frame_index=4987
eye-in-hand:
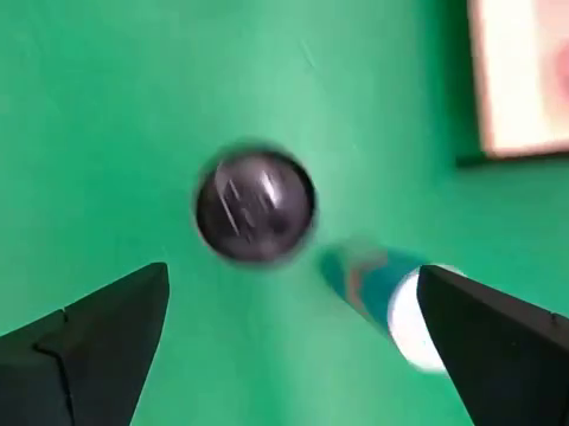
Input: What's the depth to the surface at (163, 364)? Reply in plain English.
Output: Approximately 31.4 cm.
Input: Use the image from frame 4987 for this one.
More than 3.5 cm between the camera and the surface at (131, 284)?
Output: Yes.
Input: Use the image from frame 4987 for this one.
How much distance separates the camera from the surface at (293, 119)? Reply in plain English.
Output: That's 32.4 cm.
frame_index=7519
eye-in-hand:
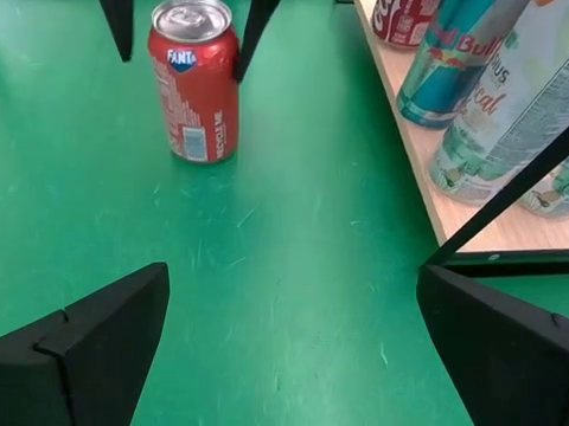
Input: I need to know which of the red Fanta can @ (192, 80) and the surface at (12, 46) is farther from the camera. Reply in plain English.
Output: The surface at (12, 46) is farther.
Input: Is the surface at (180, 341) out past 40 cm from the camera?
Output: No.
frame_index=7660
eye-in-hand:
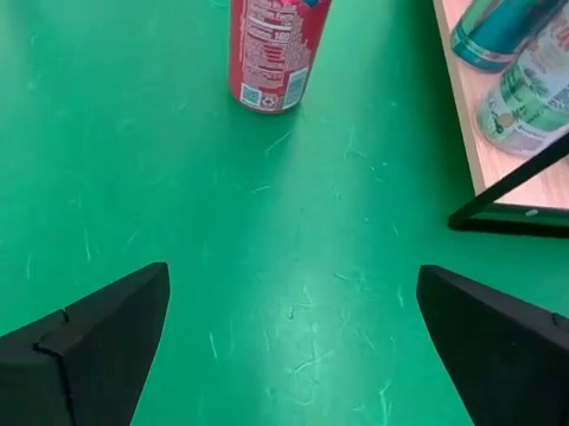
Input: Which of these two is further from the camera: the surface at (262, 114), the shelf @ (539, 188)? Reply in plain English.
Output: Farther: the surface at (262, 114)
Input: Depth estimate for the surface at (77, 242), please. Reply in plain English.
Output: Its depth is about 25.0 cm.
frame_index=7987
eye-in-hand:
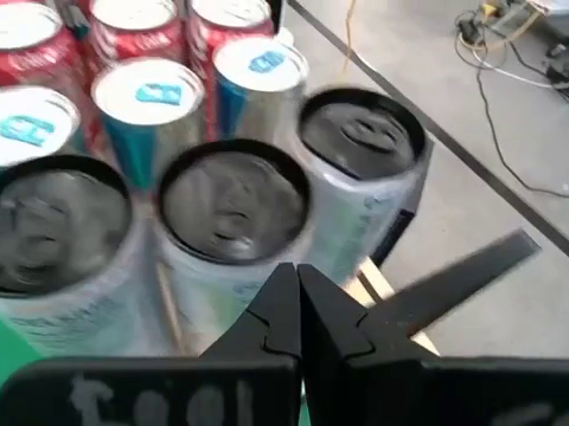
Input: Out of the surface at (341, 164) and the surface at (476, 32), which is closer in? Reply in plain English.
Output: The surface at (341, 164) is nearer the lens.
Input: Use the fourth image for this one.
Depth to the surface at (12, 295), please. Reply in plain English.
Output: 10.1 cm or so.
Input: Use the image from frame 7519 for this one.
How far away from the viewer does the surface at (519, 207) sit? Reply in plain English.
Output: Its depth is about 30.0 cm.
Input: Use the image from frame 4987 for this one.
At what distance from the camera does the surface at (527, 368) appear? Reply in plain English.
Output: Close to 7.2 cm.
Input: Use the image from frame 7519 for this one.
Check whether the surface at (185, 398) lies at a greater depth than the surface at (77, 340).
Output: Yes.
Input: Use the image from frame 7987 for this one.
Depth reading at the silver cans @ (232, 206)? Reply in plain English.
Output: It's roughly 12.9 cm from the lens.
